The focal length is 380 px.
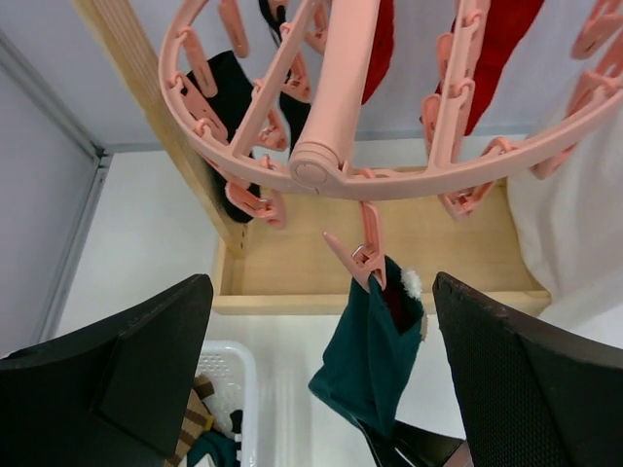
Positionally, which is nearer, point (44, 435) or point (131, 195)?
point (44, 435)

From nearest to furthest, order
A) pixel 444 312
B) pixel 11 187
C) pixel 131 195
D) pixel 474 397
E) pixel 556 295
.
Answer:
pixel 474 397, pixel 444 312, pixel 556 295, pixel 11 187, pixel 131 195

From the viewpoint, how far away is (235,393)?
528mm

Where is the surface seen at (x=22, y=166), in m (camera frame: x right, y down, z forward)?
(-0.494, -0.113, 0.632)

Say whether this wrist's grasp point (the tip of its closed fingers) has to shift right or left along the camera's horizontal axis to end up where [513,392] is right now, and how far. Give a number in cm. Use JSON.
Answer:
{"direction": "right", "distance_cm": 4.4}

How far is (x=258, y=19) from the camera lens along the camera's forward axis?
55.6 cm

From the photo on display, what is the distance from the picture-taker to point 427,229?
62.6 centimetres

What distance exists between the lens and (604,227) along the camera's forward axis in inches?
16.52

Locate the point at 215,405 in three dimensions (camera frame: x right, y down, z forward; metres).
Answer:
(-0.139, 0.236, 0.522)

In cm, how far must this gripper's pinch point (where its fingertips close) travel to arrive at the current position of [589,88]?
16.4

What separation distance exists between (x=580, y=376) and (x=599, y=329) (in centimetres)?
59.4

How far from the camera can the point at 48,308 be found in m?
0.656

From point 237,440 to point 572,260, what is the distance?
0.473m

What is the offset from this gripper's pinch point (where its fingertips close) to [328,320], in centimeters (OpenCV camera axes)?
(1.7, 11.1, 42.5)

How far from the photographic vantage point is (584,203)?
45.5 cm

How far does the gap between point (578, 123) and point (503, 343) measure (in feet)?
0.446

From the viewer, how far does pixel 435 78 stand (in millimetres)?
643

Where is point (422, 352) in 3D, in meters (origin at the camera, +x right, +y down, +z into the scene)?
(0.152, 0.169, 0.541)

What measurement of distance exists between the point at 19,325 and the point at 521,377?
77.2 centimetres

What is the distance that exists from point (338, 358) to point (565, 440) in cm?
24.0

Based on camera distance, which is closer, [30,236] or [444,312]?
[444,312]

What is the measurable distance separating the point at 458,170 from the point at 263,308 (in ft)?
1.409

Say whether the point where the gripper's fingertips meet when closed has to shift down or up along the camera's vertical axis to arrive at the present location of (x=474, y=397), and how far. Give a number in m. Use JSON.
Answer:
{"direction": "down", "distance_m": 0.028}

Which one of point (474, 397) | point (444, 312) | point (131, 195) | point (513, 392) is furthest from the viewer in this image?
point (131, 195)

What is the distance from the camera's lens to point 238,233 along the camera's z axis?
602 mm

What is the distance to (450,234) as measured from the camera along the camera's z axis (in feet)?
2.028

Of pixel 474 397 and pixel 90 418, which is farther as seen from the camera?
pixel 474 397
